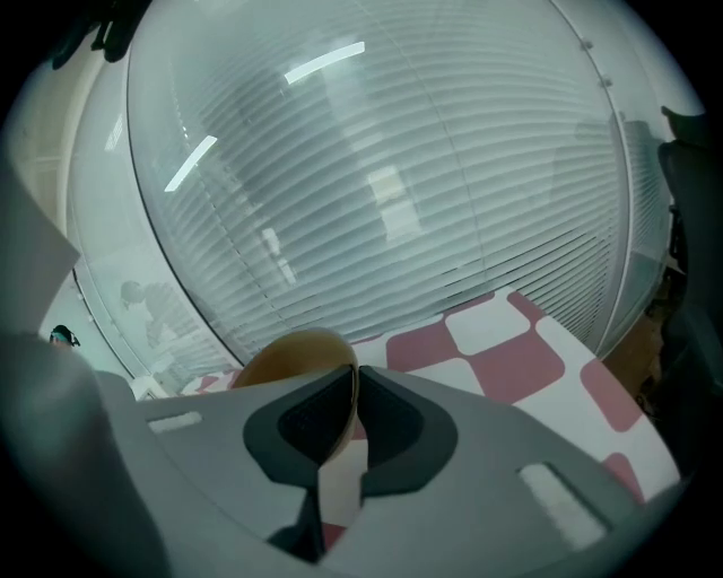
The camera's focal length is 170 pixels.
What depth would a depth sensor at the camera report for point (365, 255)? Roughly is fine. 23 centimeters
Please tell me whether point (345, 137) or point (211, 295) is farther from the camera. point (211, 295)
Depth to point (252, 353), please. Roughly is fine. 33 centimeters
